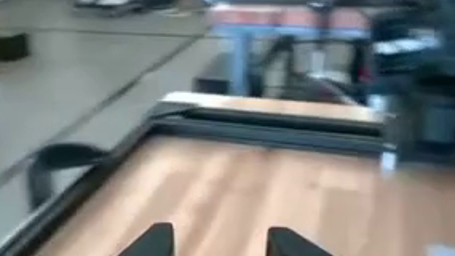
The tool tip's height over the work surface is 21.9 centimetres.
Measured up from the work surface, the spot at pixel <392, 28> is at 18.6 centimetres.
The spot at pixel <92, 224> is 0.0 centimetres above the work surface.
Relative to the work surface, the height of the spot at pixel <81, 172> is 1.7 centimetres.
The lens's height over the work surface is 28.5 centimetres.
